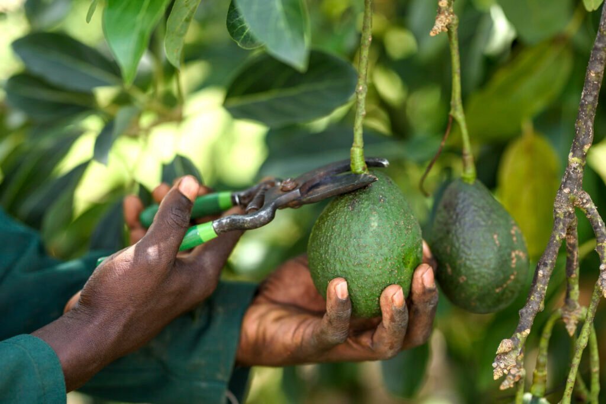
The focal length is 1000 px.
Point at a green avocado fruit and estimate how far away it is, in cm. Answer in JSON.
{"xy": [367, 245], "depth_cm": 68.3}
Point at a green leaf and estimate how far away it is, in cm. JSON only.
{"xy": [332, 148], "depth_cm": 94.3}
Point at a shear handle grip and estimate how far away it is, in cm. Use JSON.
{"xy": [197, 209], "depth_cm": 78.6}
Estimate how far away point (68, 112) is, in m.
1.017
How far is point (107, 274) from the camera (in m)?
0.689
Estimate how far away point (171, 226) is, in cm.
69.2
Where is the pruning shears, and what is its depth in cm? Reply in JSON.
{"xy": [269, 199], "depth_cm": 71.8}
